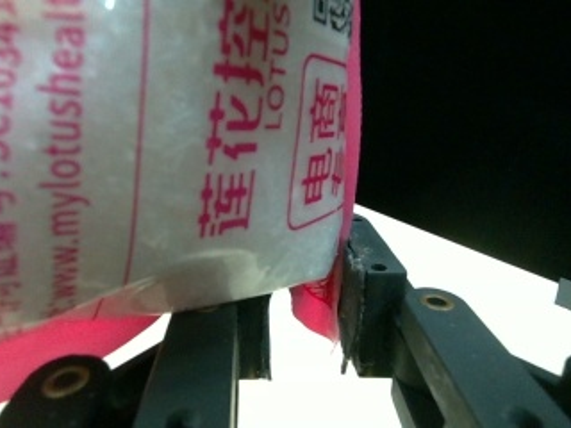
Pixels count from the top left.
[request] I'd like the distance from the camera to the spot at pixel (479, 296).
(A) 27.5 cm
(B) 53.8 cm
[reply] (A)
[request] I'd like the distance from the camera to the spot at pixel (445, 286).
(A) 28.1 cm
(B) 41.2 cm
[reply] (A)
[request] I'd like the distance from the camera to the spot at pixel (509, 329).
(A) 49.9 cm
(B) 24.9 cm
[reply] (B)
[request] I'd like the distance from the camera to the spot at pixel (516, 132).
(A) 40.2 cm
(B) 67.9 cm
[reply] (A)
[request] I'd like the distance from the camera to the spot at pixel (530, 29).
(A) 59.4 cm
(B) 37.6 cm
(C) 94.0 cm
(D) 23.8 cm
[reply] (B)
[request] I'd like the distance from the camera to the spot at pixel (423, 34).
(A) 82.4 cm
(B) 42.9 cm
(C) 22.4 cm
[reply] (B)
